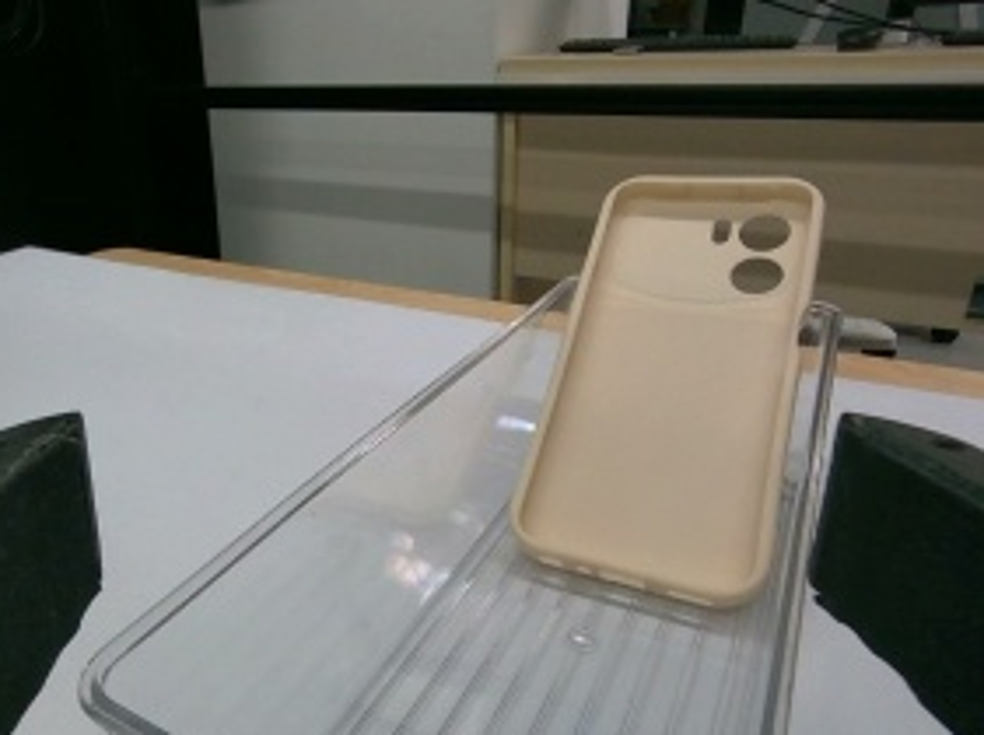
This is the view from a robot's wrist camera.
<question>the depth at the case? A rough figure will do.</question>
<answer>It's about 10 in away.</answer>
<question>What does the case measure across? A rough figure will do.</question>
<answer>3 in</answer>
